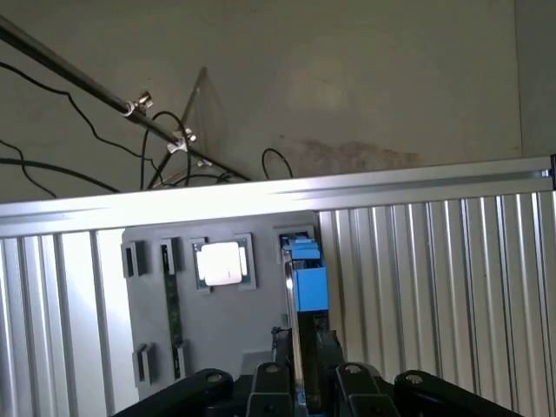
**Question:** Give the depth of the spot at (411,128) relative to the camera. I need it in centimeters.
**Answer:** 122.0cm

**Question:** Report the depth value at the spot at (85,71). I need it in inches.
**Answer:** 47.6in

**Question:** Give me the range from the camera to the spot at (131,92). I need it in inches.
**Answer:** 47.4in

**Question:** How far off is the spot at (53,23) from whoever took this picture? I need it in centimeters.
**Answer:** 121.7cm

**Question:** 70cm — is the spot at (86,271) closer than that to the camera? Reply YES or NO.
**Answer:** YES

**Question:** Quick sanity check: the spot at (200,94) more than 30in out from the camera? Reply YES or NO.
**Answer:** YES

